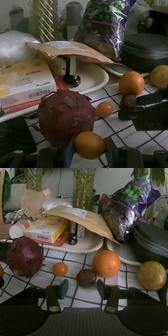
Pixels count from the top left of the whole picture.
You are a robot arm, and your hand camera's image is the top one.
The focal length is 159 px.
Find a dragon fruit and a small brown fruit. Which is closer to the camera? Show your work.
Dragon fruit: at (66, 117), depth ≈ 17.8 cm
Small brown fruit: at (128, 101), depth ≈ 27.5 cm
Depths: 17.8 < 27.5
Answer: dragon fruit
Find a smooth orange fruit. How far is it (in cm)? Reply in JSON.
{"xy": [89, 145], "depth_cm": 13.6}
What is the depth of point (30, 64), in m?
0.310
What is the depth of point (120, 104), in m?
0.281
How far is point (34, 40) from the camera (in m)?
0.334
